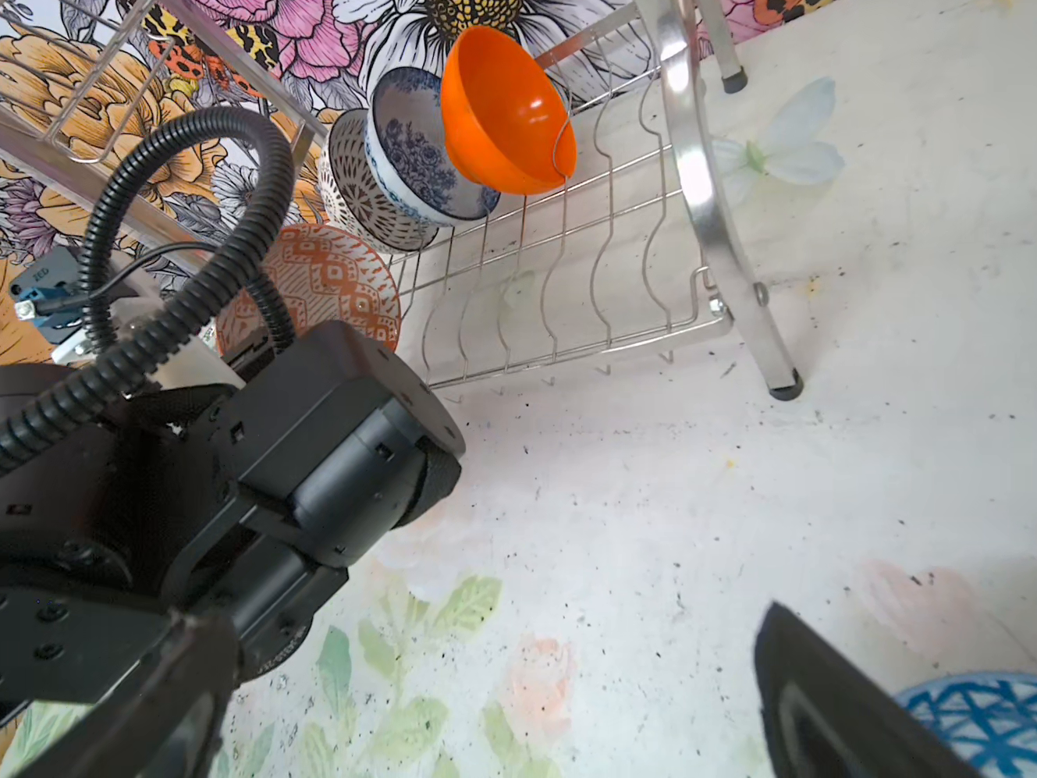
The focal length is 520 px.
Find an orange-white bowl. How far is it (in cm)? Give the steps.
Pixel: (495, 70)
Opposite edges: (498, 30), (516, 194)
Apparent span = sqrt((516 - 498)^2 + (194 - 30)^2) = 165 px
True span: about 11.2 cm
Depth = focal length * true span / apparent span = 520 * 11.2 / 165 = 35.3 cm
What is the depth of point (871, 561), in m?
0.221
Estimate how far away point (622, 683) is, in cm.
25.5
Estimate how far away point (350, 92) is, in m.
0.542
